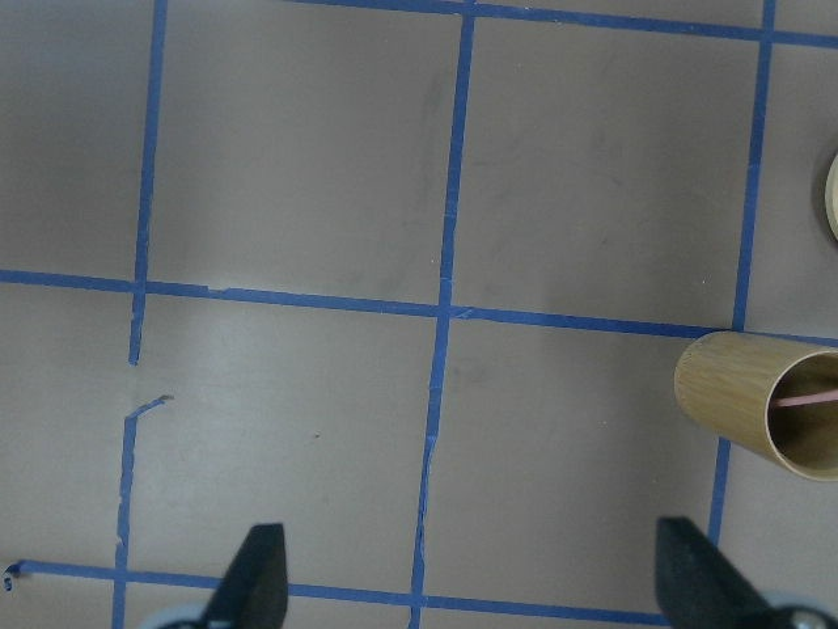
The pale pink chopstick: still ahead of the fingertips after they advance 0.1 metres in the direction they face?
yes
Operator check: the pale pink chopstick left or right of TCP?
right
